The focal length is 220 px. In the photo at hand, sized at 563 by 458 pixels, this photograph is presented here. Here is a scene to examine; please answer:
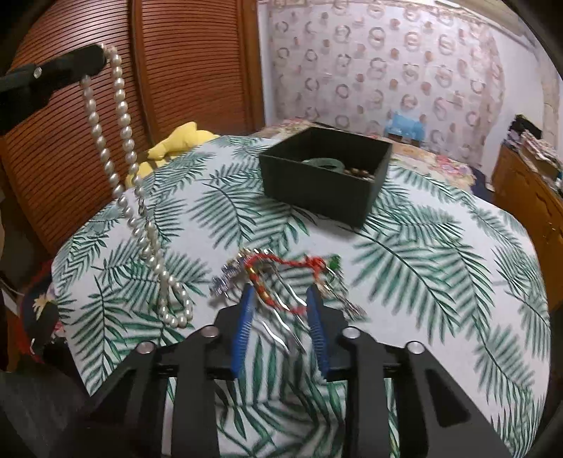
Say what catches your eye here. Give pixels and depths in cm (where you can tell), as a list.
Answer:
- leaf-print cloth (422, 264): 17.2 cm
- wooden louvred wardrobe (176, 70): 71.5 cm
- green bangle (322, 163)
- black box (317, 190): 21.2 cm
- pearl necklace (121, 116)
- red braided bracelet (282, 262)

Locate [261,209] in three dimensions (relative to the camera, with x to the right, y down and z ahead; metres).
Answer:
(-0.022, -0.032, 0.247)

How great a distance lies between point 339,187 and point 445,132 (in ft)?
6.66

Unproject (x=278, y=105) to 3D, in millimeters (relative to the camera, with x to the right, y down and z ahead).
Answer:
(-24, -1465, 2082)

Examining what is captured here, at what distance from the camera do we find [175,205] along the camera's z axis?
0.27 m

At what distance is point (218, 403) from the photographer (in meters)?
0.11

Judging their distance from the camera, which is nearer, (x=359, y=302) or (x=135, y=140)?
(x=359, y=302)

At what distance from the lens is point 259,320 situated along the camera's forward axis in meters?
0.15

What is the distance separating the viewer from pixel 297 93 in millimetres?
1885

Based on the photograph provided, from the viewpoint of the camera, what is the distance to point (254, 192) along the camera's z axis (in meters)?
0.27

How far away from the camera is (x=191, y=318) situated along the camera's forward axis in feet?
0.51

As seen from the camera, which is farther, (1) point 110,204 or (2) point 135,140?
(2) point 135,140

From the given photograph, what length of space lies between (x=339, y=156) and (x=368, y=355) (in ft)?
0.93

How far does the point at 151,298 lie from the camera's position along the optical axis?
0.551ft

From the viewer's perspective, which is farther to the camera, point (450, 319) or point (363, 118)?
point (363, 118)

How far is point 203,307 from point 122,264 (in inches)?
4.97

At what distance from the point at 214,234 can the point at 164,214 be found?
0.314 ft

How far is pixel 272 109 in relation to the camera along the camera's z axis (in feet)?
7.07
